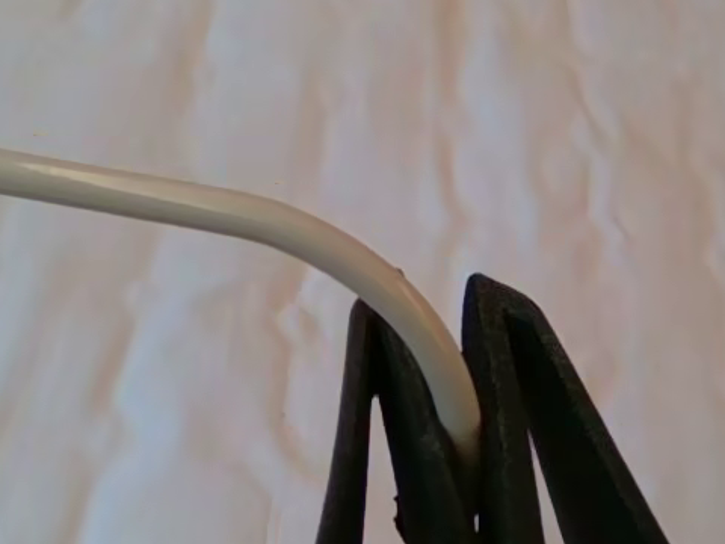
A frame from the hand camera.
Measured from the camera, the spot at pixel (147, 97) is 46.4cm away.
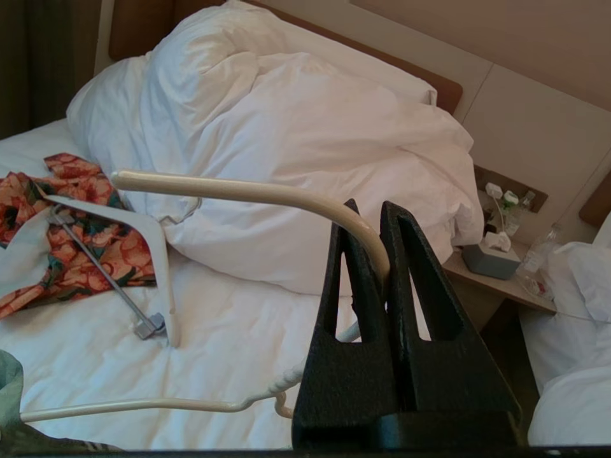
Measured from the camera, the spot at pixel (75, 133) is 112.8cm away.
